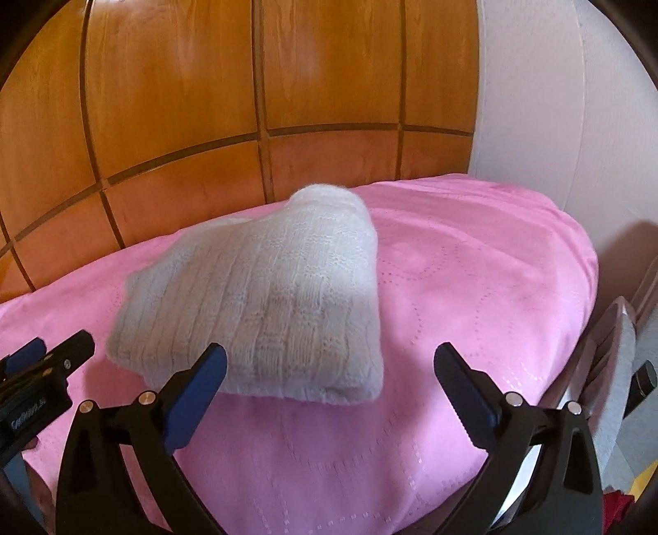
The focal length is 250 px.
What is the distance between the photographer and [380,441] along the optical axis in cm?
15.5

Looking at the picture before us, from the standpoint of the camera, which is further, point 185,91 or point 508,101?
point 508,101

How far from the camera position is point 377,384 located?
0.155 metres

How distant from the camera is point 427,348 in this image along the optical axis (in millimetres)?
220

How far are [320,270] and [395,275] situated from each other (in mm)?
161

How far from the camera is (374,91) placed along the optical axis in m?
0.510

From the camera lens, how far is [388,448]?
150 millimetres

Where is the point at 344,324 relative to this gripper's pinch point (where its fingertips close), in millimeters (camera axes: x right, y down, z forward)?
(8, -6, 27)

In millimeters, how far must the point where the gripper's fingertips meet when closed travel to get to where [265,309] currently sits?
52

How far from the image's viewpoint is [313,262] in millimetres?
185

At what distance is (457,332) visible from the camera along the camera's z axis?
0.232 m

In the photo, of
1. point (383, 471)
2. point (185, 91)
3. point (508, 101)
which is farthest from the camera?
point (508, 101)

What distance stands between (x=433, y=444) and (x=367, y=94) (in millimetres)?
679

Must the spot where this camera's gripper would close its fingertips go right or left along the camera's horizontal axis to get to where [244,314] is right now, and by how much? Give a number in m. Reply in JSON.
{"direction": "left", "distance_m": 0.055}

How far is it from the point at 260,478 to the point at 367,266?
0.187m

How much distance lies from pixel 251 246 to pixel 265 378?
11.3 cm

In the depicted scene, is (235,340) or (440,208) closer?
(235,340)

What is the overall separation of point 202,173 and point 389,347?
503mm

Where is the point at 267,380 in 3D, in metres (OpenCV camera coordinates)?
(-0.036, 0.061, 0.136)

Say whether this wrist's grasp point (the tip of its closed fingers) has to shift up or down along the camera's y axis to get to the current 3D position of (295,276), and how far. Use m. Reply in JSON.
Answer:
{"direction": "up", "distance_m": 0.035}

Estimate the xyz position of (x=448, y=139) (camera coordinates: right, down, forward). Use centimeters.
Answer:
(40.0, -45.6, 69.8)

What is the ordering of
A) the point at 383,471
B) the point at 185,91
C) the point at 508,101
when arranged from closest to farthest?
the point at 383,471
the point at 185,91
the point at 508,101

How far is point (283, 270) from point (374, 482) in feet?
0.550

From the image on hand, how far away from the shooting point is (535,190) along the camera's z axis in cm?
61.7

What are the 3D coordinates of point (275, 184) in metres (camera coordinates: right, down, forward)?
(-0.125, -0.215, 0.567)

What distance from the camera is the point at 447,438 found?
0.150 metres
